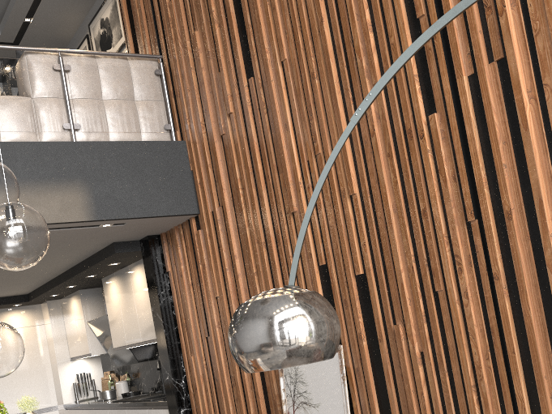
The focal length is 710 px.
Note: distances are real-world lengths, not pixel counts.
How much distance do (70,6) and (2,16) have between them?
39.3 inches

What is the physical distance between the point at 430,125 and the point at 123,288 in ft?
15.3

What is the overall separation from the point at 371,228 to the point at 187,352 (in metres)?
2.68

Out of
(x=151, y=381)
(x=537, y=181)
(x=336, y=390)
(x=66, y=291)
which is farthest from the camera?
(x=66, y=291)

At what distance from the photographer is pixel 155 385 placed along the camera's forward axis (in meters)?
7.96

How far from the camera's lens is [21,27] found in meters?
8.87

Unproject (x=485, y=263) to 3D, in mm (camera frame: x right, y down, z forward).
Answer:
(988, 271, 3385)

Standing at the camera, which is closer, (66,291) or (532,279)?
(532,279)

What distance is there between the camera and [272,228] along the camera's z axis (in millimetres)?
4896

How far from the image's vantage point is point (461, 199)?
3.52 meters

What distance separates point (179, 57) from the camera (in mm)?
5834

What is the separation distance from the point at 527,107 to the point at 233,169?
8.19ft

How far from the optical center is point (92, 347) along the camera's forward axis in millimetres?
8570

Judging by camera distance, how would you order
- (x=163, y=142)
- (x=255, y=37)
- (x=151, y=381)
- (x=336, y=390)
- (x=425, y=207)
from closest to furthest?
(x=425, y=207) < (x=336, y=390) < (x=255, y=37) < (x=163, y=142) < (x=151, y=381)

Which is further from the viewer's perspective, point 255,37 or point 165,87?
point 165,87

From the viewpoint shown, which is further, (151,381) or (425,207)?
(151,381)

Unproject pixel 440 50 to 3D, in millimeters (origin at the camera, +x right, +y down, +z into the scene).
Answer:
(784, -735, 3569)

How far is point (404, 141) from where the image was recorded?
12.5ft

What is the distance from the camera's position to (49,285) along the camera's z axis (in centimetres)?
815

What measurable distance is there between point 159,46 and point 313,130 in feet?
7.49

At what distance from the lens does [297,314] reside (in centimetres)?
185

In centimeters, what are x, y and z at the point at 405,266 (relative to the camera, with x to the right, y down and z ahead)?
(70, 32, 383)

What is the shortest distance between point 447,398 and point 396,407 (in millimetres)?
402
